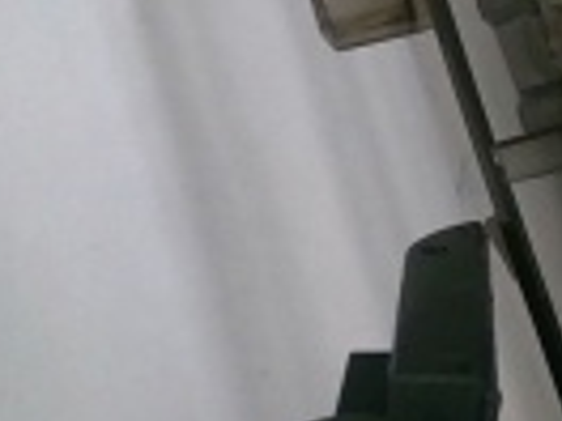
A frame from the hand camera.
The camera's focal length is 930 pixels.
Estimate the true distance between point x=359, y=65 and point x=236, y=44.
=> Best guess: 1.1 in.
How much is the distance from point x=219, y=155 to point x=44, y=27?
=> It comes to 1.9 in.
Judge whether point x=257, y=287 lies more than 15 in away from the camera. Write 1 for yes and 0 for no.
=> 0
Calculate the distance from point x=376, y=78 to point x=257, y=287.
=> About 2.0 in, straight-line.
How far back from the lens is point x=236, y=44?
=> Around 8.2 in.
Would point x=359, y=65 be more than 4.1 in from the camera in this shot? Write 1 for yes and 0 for no.
=> 1
What's the depth of point x=44, y=27 in this frame?
=> It's 8.4 in away.
